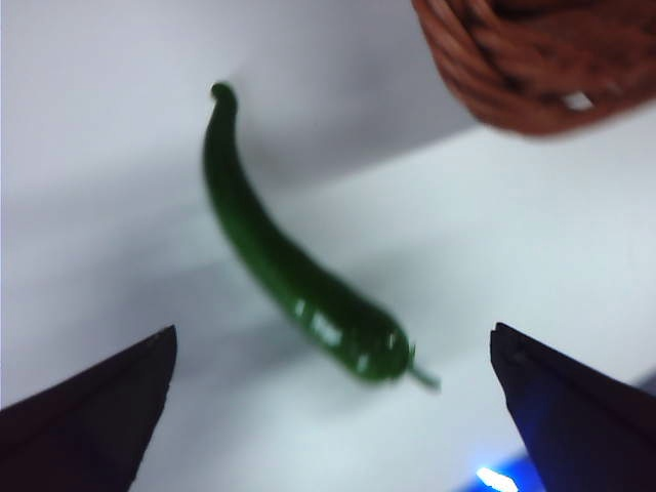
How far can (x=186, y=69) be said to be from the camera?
0.23m

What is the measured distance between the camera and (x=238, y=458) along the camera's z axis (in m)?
0.21

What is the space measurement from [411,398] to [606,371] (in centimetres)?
11.0

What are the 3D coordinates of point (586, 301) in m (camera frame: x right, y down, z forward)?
(0.137, 0.030, 0.256)

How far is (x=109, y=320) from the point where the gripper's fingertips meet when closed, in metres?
0.12

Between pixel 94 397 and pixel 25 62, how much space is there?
0.702ft

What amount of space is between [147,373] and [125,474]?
1.26 inches

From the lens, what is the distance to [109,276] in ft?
0.68

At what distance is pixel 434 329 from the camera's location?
0.777 feet

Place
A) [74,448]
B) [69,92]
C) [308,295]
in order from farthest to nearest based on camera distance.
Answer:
[69,92] → [308,295] → [74,448]

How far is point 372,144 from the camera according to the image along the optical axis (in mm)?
241

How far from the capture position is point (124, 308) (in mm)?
207

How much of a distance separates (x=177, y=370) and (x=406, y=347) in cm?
10.3

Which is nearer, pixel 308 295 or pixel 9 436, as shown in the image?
pixel 9 436

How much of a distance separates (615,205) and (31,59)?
31.6 cm

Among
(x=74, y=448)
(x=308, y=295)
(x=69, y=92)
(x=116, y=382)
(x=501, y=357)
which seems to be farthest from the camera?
(x=69, y=92)

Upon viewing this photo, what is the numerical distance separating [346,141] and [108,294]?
134 mm

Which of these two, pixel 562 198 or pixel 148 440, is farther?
pixel 562 198

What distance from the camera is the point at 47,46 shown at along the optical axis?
0.23 m

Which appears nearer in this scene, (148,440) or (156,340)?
(148,440)

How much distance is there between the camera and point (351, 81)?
244 mm

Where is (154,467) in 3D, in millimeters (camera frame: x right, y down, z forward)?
(-27, 33, 70)

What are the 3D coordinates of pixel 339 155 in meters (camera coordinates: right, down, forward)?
(0.002, -0.047, 0.236)

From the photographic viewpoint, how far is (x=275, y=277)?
7.57 inches

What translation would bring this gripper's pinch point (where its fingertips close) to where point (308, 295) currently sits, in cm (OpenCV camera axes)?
(-1.1, -0.7, 5.8)

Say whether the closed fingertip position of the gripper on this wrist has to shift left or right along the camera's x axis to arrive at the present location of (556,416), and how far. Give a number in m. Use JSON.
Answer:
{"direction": "right", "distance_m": 0.040}

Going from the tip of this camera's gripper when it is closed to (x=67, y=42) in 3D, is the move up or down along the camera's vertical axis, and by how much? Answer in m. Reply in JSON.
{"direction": "up", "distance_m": 0.126}
